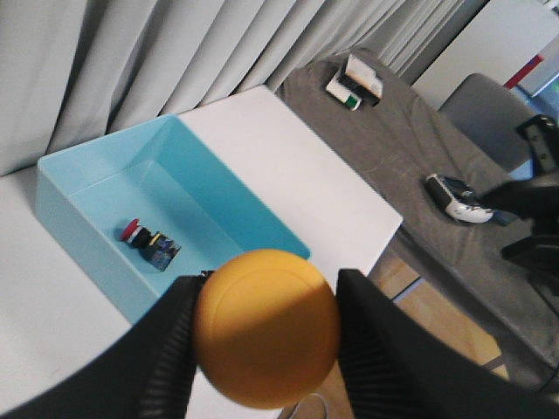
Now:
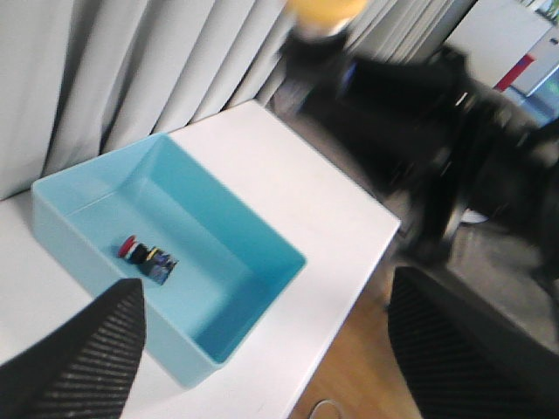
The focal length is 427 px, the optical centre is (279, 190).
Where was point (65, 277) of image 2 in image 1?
[66, 257]
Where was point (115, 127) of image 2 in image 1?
[124, 107]
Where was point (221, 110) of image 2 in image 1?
[230, 94]
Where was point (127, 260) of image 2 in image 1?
[130, 244]
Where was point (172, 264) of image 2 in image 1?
[175, 250]
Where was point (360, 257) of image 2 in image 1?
[361, 252]
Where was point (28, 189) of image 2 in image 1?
[32, 166]
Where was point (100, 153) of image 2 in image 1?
[107, 131]
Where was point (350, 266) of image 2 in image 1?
[351, 261]
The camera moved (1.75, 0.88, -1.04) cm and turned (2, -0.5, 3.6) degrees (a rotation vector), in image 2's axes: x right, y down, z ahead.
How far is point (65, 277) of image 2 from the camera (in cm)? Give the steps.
In image 1: (66, 257)
Lens distortion: small
With the camera's turn undone = (66, 257) rotated by (-2, 0.5, -3.6) degrees = (74, 285)
Shift in x = 74 − 65 = 9 px, too small to triangulate
Depth ≈ 55.9 cm
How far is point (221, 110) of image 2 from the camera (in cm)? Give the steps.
In image 1: (230, 94)
Lens distortion: small
With the camera's turn undone = (230, 94) rotated by (-2, 0.5, -3.6) degrees = (229, 113)
Shift in x = 229 − 221 = 8 px, too small to triangulate
Depth ≈ 98.0 cm
